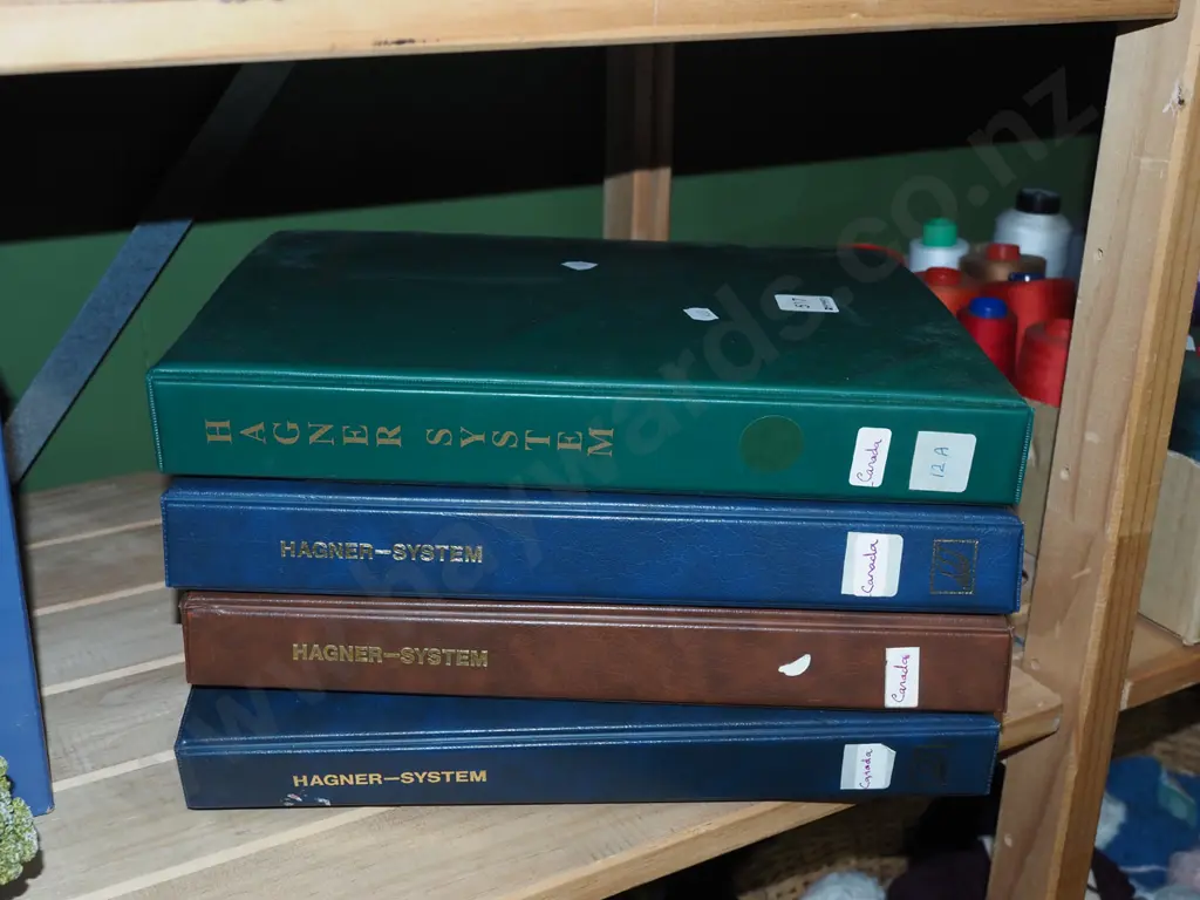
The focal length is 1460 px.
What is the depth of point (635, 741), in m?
0.64
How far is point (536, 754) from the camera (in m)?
0.64
